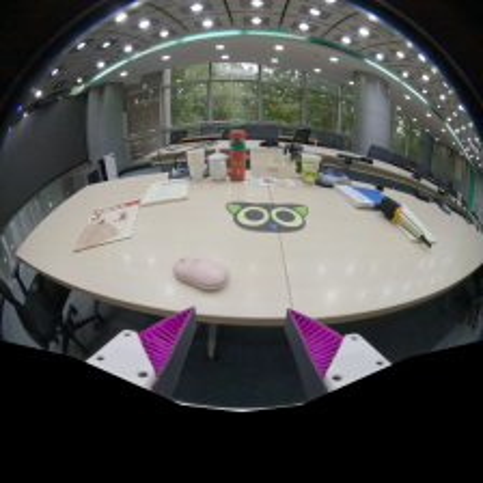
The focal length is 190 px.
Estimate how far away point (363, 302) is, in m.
0.274
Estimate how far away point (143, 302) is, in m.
0.278
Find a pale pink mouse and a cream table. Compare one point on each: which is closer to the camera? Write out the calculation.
Pale pink mouse: pixel (201, 272), depth ≈ 30.8 cm
Cream table: pixel (281, 270), depth ≈ 35.0 cm
Depths: 30.8 < 35.0
Closer: pale pink mouse
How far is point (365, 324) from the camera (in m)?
0.981
